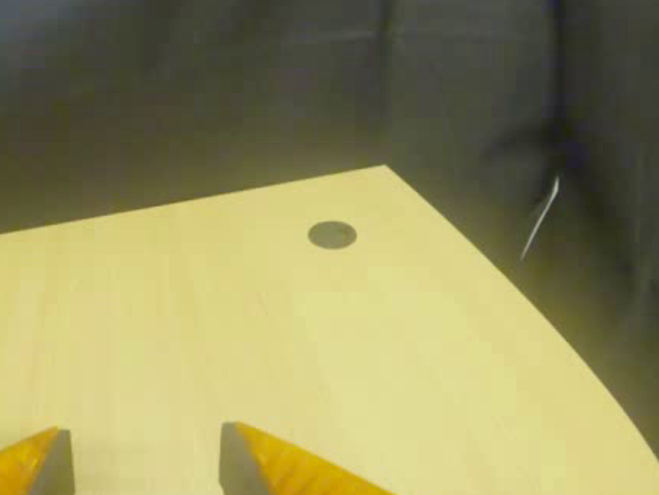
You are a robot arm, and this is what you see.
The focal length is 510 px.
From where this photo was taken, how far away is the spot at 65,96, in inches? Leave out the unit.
19.2
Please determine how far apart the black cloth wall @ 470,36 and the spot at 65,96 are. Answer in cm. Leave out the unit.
50.9
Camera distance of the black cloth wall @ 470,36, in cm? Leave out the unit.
56.7
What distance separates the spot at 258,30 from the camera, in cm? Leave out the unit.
51.2
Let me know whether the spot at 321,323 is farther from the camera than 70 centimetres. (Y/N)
N
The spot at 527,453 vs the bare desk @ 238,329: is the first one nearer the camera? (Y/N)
Y
